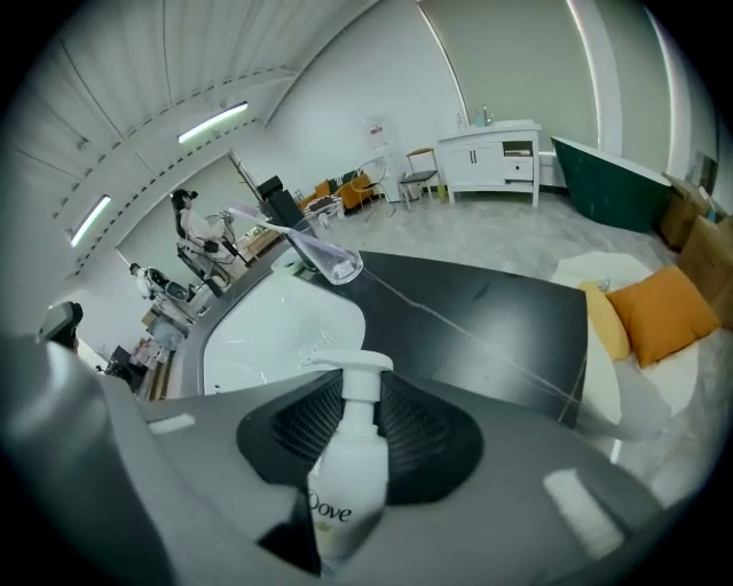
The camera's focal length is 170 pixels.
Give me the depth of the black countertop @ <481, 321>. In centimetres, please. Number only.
14.2
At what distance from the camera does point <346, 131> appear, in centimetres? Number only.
223.9
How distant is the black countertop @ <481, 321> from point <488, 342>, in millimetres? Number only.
23
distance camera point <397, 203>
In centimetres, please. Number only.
241.7
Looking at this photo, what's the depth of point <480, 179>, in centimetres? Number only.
138.0
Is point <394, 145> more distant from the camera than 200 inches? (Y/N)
N
